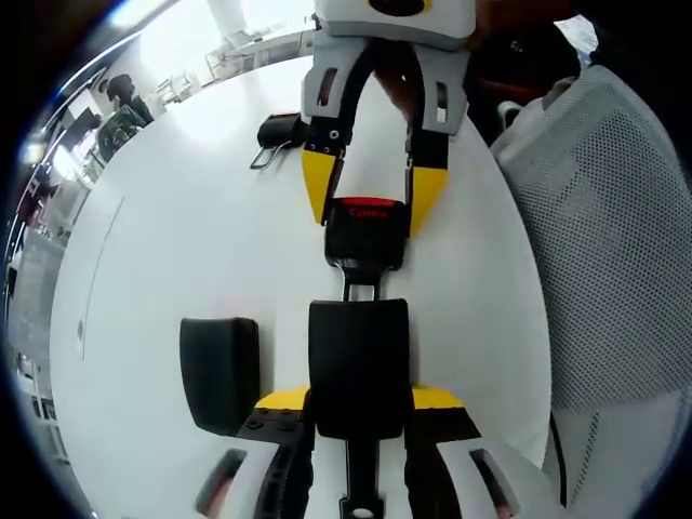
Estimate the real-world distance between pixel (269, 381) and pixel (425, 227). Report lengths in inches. 5.7 in
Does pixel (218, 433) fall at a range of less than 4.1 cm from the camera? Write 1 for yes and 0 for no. 0
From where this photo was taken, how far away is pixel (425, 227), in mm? 155 mm
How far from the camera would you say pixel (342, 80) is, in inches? 3.7 in
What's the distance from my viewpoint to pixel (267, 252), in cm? 15.5 cm
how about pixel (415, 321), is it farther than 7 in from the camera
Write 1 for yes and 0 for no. 0
